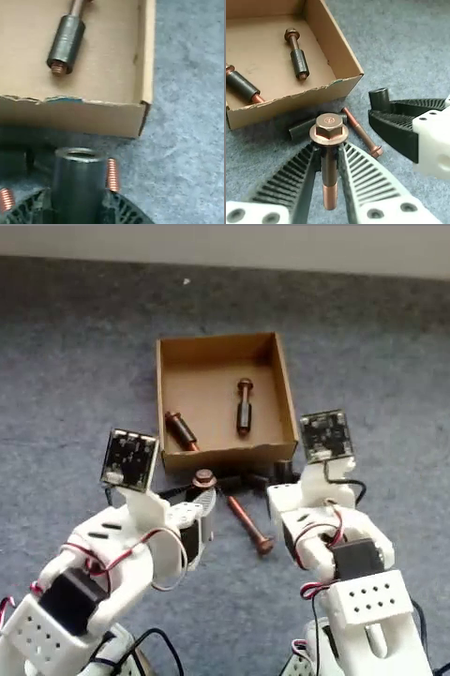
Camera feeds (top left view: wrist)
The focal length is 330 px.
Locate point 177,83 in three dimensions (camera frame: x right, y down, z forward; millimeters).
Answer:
(43, -18, 222)

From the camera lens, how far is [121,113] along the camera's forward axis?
0.171 m

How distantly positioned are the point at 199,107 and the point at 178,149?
0.032 m

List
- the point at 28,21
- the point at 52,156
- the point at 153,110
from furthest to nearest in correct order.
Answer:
the point at 28,21 → the point at 153,110 → the point at 52,156

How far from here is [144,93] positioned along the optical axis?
6.40 inches

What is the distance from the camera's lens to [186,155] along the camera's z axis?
0.668 ft

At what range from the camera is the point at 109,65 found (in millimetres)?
225

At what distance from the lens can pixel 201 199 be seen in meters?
0.194

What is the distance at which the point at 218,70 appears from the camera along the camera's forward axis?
226mm

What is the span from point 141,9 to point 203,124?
0.082 meters

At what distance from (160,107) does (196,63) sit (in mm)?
42

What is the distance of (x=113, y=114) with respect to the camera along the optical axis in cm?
17.3

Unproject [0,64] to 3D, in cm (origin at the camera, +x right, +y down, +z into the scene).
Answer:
(-7.5, -3.2, 22.3)

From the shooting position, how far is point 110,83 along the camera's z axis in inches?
8.67

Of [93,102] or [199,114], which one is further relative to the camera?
[199,114]

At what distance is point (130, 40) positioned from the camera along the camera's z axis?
233 mm

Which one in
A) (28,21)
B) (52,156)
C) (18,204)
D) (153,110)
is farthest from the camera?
(28,21)

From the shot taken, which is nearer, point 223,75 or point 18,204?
point 18,204

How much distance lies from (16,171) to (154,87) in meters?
0.102

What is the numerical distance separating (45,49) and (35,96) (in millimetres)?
35

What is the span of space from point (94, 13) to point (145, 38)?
0.077m

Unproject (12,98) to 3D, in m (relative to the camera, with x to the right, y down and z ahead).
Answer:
(-0.049, -0.007, 0.161)

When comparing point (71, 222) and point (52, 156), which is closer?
point (71, 222)
